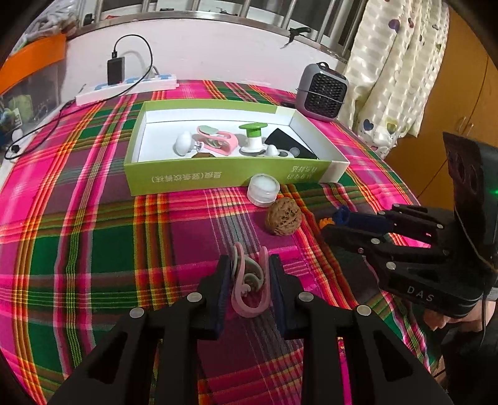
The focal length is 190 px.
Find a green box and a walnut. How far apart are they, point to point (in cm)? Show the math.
Green box: at (152, 176), depth: about 13.8 cm
Walnut: at (282, 221), depth: about 14.2 cm
Difference in the image plane: about 10.8 cm
Depth difference = 14.2 - 13.8 = 0.4 cm
Distance = sqrt(difference in the image plane^2 + depth difference^2) = sqrt(10.8^2 + 0.4^2) = 10.8 cm
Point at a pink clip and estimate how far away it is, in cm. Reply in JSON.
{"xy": [239, 290], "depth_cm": 11.0}
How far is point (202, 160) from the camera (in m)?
0.143
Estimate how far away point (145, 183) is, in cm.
14.1
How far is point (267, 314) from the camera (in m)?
0.113
